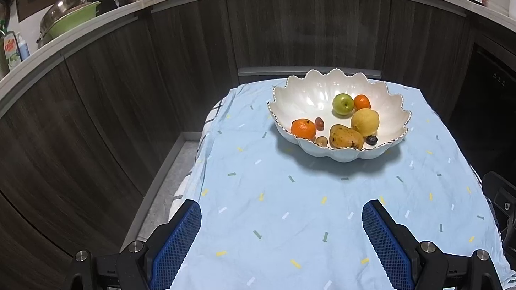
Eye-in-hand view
**Question:** Would you need to add to the green apple's x-coordinate to reach the centre's x?
[1] yes
[2] no
**Answer:** 2

**Question:** Would the test x < width / 2 evaluate to true for the green apple?
[1] no
[2] yes
**Answer:** 1

